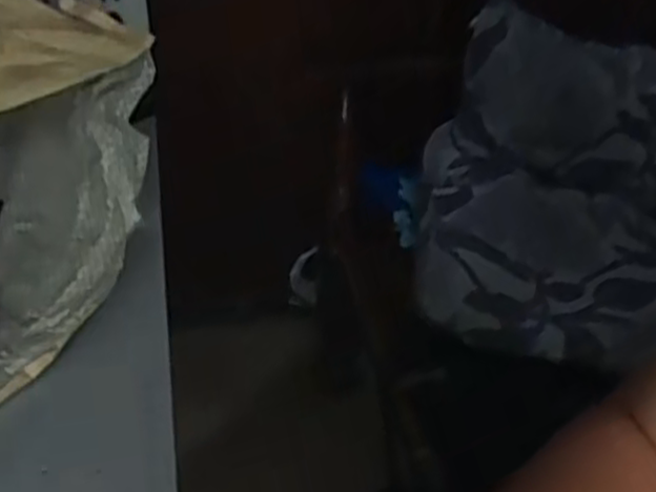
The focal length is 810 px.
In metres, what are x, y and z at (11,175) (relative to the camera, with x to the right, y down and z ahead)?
(-0.221, -0.050, 0.559)

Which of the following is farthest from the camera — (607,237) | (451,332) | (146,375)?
(607,237)

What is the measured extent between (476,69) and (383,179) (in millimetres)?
286

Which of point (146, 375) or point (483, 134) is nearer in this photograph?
point (146, 375)

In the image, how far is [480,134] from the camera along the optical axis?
39.46 inches

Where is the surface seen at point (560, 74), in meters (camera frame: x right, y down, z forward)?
(0.281, -0.208, 0.997)

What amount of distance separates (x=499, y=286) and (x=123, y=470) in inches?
19.43

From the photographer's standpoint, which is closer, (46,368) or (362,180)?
(46,368)

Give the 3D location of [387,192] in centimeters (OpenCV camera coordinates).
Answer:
(9.1, -8.2, 125.9)

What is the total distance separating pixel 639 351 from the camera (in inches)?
31.23

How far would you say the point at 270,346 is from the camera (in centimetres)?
128.7

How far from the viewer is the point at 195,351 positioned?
1212 millimetres

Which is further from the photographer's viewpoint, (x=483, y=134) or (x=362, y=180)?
(x=362, y=180)

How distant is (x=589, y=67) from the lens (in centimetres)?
100.7

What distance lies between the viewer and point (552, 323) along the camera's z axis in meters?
0.80

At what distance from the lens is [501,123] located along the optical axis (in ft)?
3.23

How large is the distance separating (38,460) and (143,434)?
0.05m

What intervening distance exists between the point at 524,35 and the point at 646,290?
13.63 inches

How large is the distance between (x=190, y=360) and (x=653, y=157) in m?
0.69

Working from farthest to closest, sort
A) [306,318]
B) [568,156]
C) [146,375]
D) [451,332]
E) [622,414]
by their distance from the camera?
1. [306,318]
2. [568,156]
3. [451,332]
4. [146,375]
5. [622,414]

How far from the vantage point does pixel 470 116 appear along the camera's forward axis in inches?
40.46

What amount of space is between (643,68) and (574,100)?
0.344 ft

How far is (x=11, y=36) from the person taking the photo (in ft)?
1.47
